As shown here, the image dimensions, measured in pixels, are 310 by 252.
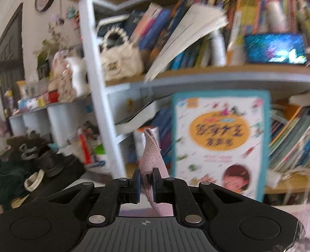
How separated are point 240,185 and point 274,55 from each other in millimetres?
302

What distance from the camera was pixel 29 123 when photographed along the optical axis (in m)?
0.850

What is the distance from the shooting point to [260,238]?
38 millimetres

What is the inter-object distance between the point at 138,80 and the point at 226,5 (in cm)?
31.0

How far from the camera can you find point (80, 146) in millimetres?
664

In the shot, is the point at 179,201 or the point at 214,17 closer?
the point at 179,201

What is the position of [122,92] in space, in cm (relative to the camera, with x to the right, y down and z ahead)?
(-11.1, -11.5, 54.7)

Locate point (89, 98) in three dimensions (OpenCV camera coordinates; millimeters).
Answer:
(-357, -152, 842)

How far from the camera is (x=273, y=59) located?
0.256 meters

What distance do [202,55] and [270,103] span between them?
0.655 feet

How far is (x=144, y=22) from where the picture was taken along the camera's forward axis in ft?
1.196

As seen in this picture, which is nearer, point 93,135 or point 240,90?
point 240,90

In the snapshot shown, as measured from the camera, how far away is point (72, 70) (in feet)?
1.372

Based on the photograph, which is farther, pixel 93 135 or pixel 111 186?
pixel 93 135

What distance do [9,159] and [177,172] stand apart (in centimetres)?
72.4

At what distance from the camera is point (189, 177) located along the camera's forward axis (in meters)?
0.387

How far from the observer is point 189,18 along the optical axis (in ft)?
0.916
